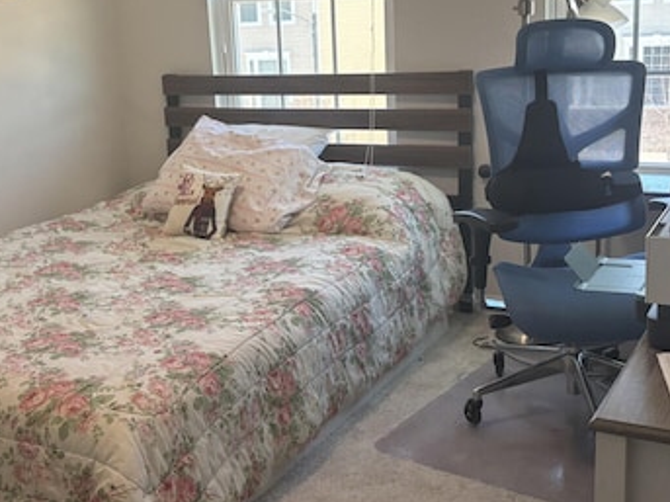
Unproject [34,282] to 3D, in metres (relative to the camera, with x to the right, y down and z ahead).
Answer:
(-1.00, 0.10, 3.01)

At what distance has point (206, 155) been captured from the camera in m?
3.79

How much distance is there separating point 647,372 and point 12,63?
3.18 meters

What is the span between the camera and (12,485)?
2.13 m

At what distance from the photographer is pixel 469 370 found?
136 inches

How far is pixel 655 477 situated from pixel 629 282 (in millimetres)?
876

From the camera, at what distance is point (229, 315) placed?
8.61 feet

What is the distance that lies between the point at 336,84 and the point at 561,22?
1243mm

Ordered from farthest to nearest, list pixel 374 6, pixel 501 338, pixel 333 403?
pixel 374 6 > pixel 501 338 > pixel 333 403

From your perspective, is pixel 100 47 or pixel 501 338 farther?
pixel 100 47

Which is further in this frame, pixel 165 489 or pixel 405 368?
pixel 405 368

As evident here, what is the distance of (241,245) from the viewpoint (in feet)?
11.0

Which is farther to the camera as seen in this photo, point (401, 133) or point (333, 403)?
point (401, 133)

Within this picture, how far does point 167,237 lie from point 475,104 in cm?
140

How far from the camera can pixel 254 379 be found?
244 cm

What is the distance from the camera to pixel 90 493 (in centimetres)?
201

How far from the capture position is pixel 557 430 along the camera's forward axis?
296 centimetres

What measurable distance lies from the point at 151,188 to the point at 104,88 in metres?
0.87

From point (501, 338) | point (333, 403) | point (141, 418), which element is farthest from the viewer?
point (501, 338)

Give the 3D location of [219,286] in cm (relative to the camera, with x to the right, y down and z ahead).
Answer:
(-36, 11, 289)

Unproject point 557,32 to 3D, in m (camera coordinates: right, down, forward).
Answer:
(0.74, -0.72, 3.04)

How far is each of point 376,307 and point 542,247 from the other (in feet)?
2.30

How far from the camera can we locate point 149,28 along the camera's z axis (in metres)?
4.43
